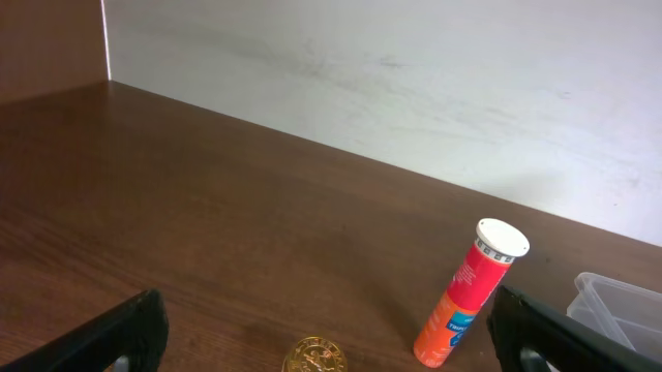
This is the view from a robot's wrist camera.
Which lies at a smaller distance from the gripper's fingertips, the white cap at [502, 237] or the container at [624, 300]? The white cap.
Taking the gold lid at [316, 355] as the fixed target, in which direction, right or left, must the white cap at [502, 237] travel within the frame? Left.
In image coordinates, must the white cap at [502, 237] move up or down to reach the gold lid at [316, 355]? Down.
